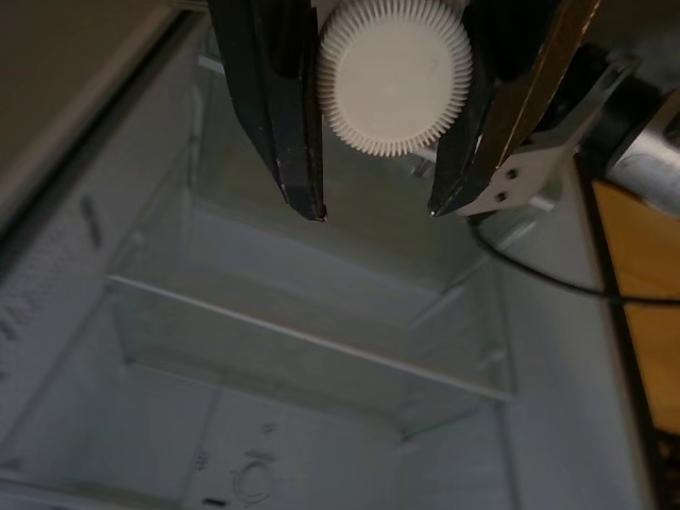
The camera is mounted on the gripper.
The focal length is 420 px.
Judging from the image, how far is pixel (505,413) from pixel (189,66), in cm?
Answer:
48.8 centimeters
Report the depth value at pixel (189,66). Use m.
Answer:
0.386 meters
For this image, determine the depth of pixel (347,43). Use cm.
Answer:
7.3 centimeters
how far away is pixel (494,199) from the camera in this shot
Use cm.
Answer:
21.7 centimeters
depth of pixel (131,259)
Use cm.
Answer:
41.9 centimeters
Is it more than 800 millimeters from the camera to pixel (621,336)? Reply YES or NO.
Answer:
NO
